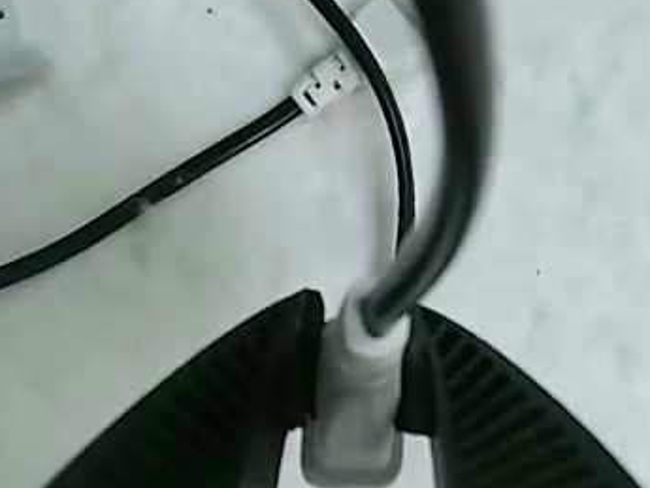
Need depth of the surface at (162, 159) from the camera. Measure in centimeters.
approximately 21.4 centimeters
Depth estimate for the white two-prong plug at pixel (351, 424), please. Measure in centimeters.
approximately 12.9 centimeters
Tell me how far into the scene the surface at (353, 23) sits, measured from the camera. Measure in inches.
approximately 8.1 inches
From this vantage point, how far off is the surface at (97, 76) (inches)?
approximately 8.6 inches
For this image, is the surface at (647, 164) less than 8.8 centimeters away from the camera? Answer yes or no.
no
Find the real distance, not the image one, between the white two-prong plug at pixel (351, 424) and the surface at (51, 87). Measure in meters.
approximately 0.134 meters
